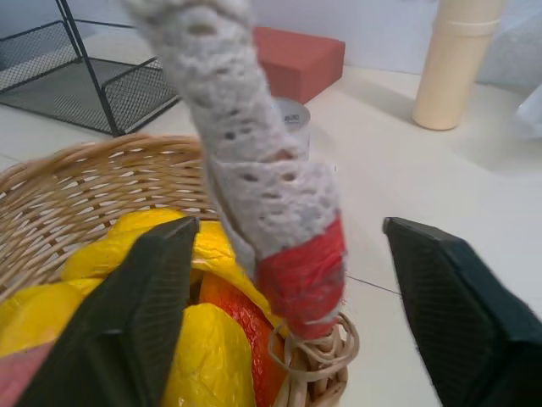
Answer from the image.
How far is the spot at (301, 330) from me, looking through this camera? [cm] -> 10 cm
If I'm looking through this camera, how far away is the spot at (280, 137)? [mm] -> 77 mm
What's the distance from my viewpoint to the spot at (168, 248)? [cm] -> 8 cm
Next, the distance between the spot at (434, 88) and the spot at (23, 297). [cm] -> 42 cm
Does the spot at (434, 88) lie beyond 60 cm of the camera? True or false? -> False
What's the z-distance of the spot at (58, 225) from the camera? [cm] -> 21 cm
